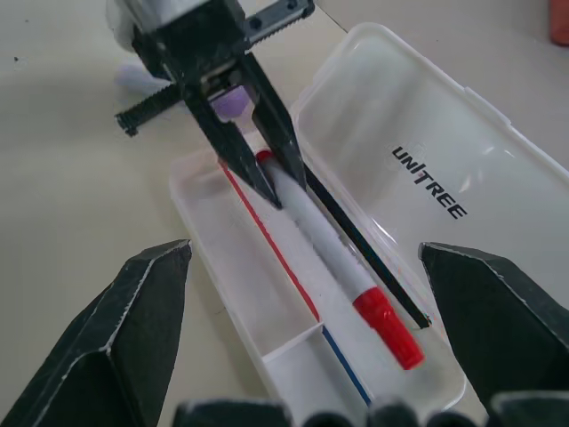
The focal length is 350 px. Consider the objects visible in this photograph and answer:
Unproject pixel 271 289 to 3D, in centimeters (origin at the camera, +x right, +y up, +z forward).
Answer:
(-0.5, -4.3, 20.2)

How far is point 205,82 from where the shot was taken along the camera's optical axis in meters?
0.170

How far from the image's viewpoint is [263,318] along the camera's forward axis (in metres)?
0.193

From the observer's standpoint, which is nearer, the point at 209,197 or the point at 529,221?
the point at 529,221

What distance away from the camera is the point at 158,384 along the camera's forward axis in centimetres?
7.3

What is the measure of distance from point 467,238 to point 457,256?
0.357ft

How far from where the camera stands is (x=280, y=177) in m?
0.184

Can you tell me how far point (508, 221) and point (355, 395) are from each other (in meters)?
0.113

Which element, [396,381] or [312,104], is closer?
[396,381]

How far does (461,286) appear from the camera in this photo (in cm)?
8.1

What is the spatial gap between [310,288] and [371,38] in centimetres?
15.3

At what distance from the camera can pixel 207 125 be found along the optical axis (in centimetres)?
17.3

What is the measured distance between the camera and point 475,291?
0.250 feet

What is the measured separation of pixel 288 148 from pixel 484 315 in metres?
0.126

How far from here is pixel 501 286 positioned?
0.068 meters

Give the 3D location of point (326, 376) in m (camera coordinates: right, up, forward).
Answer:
(0.023, -0.083, 0.179)
